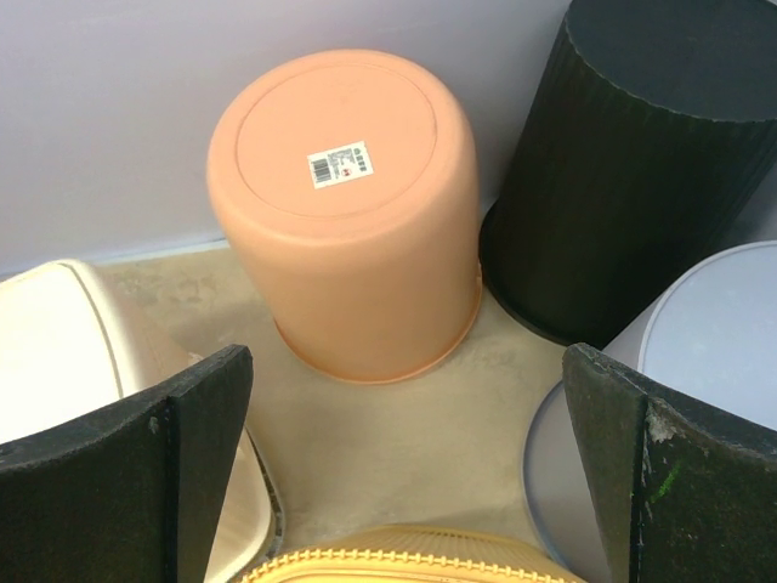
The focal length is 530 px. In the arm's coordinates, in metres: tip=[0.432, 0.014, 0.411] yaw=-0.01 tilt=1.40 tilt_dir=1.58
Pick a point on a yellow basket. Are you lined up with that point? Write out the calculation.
Yellow basket: pixel (392, 553)
Going straight down, the gripper lands at: (445, 514)
Gap right in the image: about -0.015 m
Gap up in the image: about -0.047 m
Image right, in the arm's axes = (cos(yaw), sin(yaw)) = (cos(-0.01), sin(-0.01)) = (1.000, -0.010)
Image up, in the arm's axes = (-sin(yaw), cos(yaw)) = (0.010, 1.000)
Move = gap right * image right + gap up * image up = -0.015 * (1.000, -0.010) + (-0.047) * (0.010, 1.000) = (-0.015, -0.047) m
Target = tip + move = (0.432, 0.014) + (-0.015, -0.047) = (0.417, -0.033) m
Distance to move = sqrt((-0.015)^2 + (-0.047)^2) = 0.049 m
Lined up (within 0.02 m)? 0.049 >= 0.02, so no
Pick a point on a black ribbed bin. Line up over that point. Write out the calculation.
Black ribbed bin: pixel (682, 85)
Going straight down, the gripper lands at: (445, 514)
Gap right in the image: about 0.173 m
Gap up in the image: about 0.232 m
Image right, in the arm's axes = (cos(yaw), sin(yaw)) = (cos(-0.01), sin(-0.01)) = (1.000, -0.010)
Image up, in the arm's axes = (-sin(yaw), cos(yaw)) = (0.010, 1.000)
Move = gap right * image right + gap up * image up = 0.173 * (1.000, -0.010) + 0.232 * (0.010, 1.000) = (0.175, 0.230) m
Target = tip + move = (0.432, 0.014) + (0.175, 0.230) = (0.607, 0.244) m
Distance to move = sqrt(0.175^2 + 0.230^2) = 0.289 m
Already lined up (within 0.02 m)? 0.289 >= 0.02, so no
